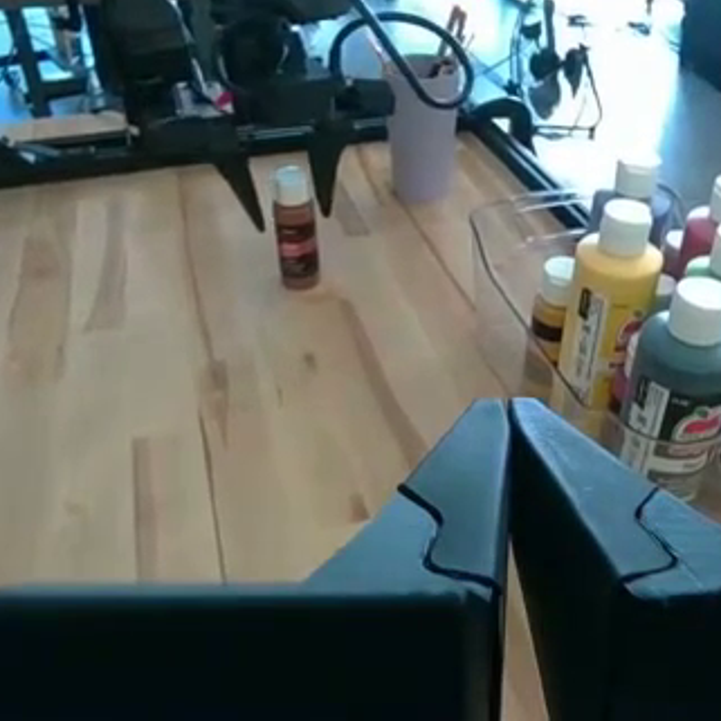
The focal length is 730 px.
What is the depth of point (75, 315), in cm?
57.7
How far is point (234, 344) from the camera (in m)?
0.555
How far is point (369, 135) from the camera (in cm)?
86.2
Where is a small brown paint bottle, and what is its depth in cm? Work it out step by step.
Location: (297, 227)
Endpoints: (291, 165), (298, 288)
Apparent span = sqrt((298 - 291)^2 + (288 - 165)^2) = 123 px
True span ≈ 10.3 cm
Depth = focal length * true span / apparent span = 730 * 10.3 / 123 = 61.1 cm
